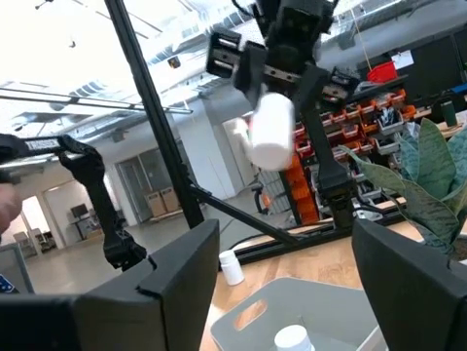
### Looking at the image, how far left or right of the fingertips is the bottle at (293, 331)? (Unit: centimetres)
My estimate is 3.2 centimetres to the right.

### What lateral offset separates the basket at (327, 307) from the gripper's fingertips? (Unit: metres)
For the basket at (327, 307): 0.084 metres to the right.

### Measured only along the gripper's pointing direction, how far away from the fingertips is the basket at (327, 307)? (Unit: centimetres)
I'd say 22.4 centimetres.

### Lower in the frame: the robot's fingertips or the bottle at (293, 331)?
The bottle at (293, 331) is lower in the frame.

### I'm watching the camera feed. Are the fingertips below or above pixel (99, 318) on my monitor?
The fingertips appear above pixel (99, 318) in the image.

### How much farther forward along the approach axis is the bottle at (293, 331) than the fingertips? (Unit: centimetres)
Looks like 16.3 centimetres.

